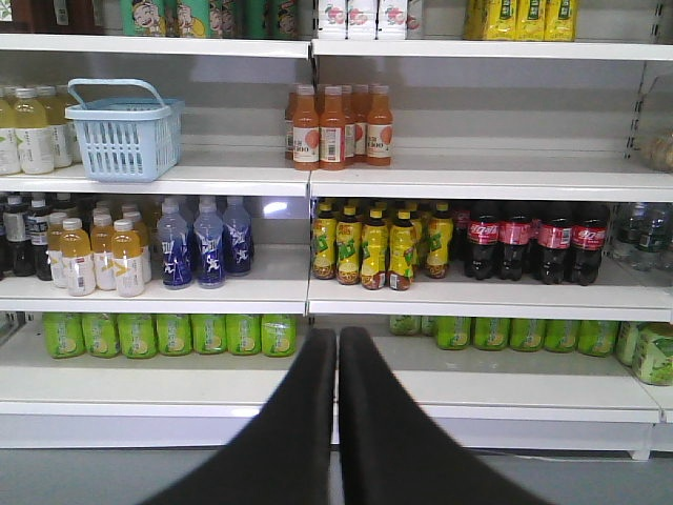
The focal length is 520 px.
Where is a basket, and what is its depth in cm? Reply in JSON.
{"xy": [121, 153], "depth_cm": 98.3}
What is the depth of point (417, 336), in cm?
159.5
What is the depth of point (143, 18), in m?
1.062
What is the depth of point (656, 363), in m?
1.369
